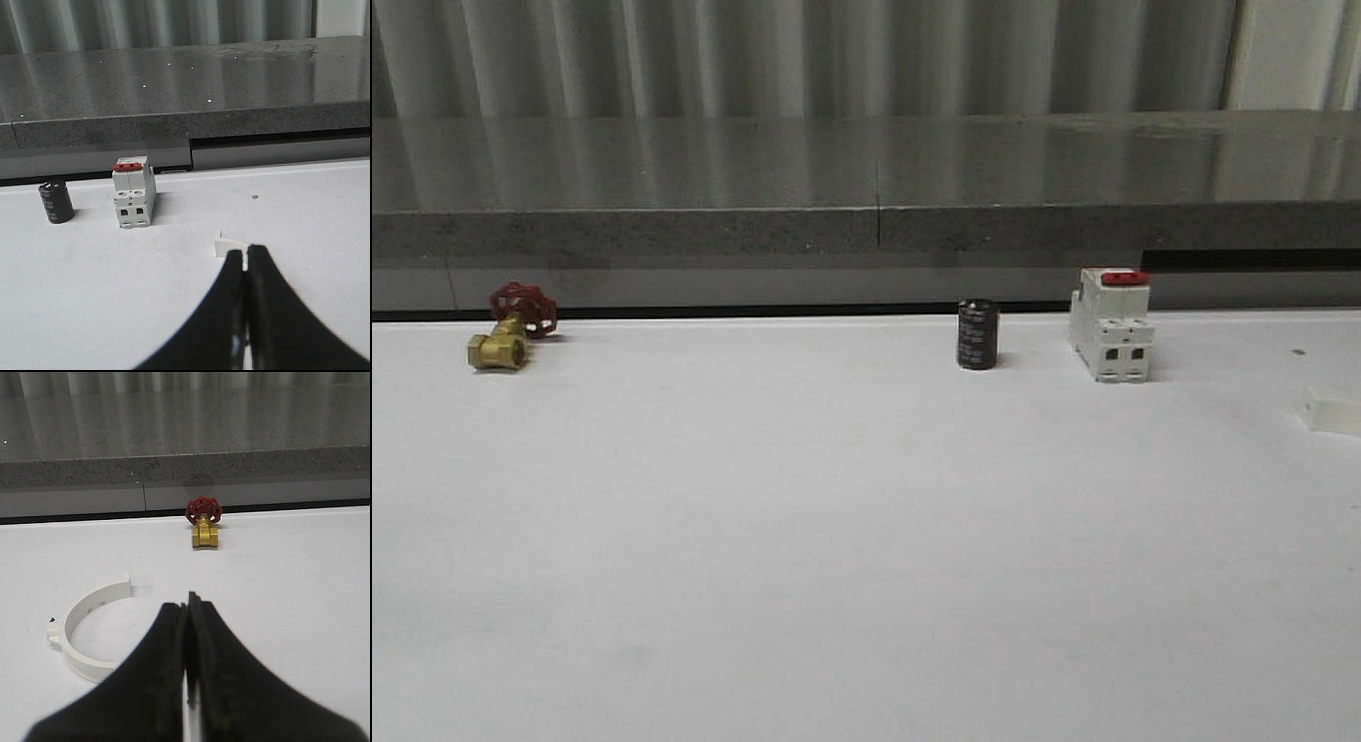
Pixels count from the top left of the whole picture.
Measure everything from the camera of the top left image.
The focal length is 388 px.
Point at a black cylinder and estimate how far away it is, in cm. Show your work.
Pixel: (57, 202)
Edges: (50, 182), (62, 222)
Span in the image = √((62 − 50)² + (222 − 182)²) = 42 px
True span ≈ 5.2 cm
Depth = focal length × true span ÷ span in the image = 388 × 5.2 ÷ 42 = 48.0 cm
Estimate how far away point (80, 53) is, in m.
0.999
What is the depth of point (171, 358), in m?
0.064
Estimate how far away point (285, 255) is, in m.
0.406
